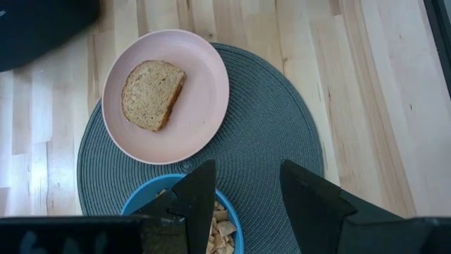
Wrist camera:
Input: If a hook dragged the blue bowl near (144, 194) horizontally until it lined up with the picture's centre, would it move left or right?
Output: Right
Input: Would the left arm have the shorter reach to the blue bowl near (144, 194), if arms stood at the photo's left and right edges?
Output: Yes
